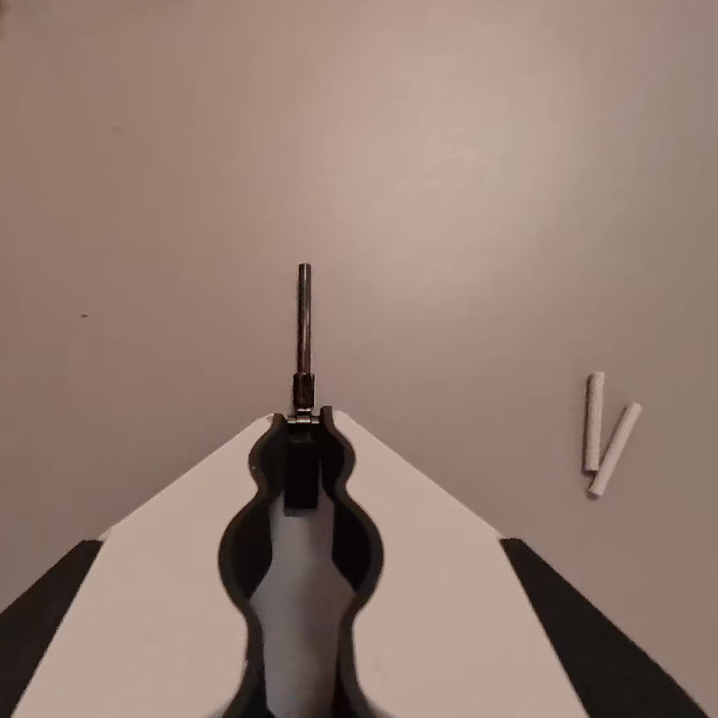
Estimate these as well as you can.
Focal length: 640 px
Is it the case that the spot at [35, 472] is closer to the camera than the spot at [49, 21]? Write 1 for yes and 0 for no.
1

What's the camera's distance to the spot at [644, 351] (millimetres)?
166

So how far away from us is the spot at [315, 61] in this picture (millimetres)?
178

